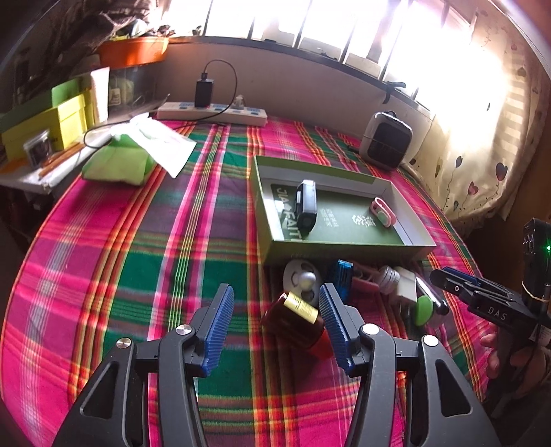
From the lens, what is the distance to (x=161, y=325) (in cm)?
13.2

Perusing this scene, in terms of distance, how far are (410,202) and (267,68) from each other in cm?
52.1

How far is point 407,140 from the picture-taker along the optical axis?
40.1 cm

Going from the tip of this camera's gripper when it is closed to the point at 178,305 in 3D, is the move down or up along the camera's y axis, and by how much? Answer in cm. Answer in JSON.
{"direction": "down", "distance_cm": 2.1}

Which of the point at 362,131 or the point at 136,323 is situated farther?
the point at 362,131

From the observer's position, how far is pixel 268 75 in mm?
489

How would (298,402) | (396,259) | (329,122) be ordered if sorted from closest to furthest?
(298,402) → (396,259) → (329,122)

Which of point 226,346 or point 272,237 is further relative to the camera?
point 272,237

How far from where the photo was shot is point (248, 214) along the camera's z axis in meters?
0.233

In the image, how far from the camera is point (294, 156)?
0.362 meters

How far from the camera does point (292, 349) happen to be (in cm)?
14.5

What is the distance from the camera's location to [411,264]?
24.5 centimetres

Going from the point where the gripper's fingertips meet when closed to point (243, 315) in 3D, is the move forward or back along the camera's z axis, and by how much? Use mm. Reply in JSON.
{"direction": "forward", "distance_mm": 26}

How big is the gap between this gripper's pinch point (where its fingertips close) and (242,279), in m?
0.055

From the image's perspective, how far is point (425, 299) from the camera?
17.5 cm

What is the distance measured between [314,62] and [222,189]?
1.700ft

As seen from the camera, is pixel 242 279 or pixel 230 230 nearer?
pixel 242 279

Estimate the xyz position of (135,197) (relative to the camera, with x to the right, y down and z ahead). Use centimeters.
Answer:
(-16.4, -4.3, 20.8)

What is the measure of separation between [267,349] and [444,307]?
182 mm

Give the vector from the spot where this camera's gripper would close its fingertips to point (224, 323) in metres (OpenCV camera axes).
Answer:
(-0.025, 0.009, -0.034)

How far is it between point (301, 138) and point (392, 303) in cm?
39.9

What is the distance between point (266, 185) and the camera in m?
0.276

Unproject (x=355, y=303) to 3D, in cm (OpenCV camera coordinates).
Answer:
(7.7, 6.7, 18.7)

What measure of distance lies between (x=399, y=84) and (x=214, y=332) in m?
0.758

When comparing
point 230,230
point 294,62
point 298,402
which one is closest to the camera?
point 298,402

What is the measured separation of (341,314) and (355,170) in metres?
0.387

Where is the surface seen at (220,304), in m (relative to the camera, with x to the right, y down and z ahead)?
(-0.026, 0.034, 0.096)
